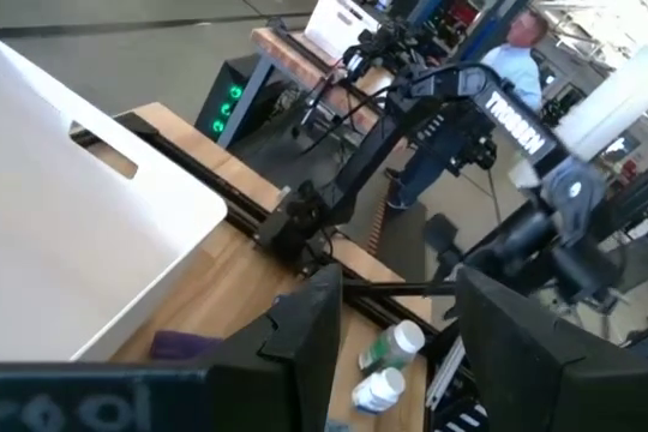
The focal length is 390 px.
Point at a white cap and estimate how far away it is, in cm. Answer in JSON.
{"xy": [408, 334], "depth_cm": 62.0}
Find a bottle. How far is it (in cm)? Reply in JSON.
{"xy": [376, 394], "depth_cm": 57.4}
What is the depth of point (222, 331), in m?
0.56
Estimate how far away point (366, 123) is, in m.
1.65
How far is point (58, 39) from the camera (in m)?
2.17
